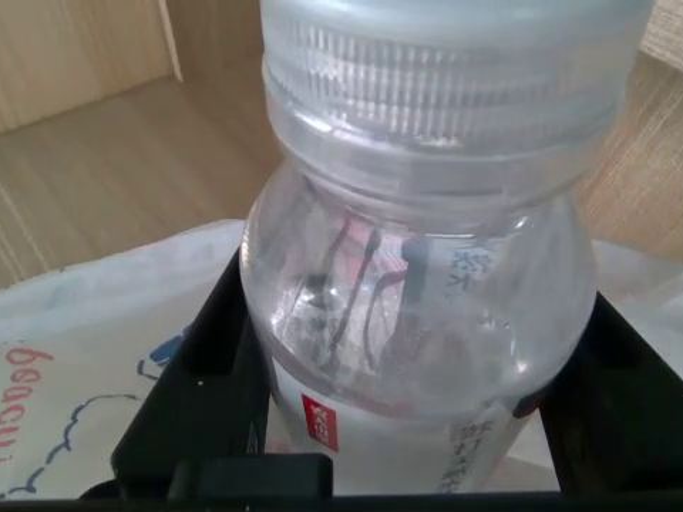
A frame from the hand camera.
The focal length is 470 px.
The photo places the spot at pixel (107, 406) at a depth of twenty-three centimetres.
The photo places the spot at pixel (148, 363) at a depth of twenty-three centimetres.
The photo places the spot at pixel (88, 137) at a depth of forty-five centimetres.
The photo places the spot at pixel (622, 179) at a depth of thirty-two centimetres.
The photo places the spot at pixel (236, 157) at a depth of forty-four centimetres.
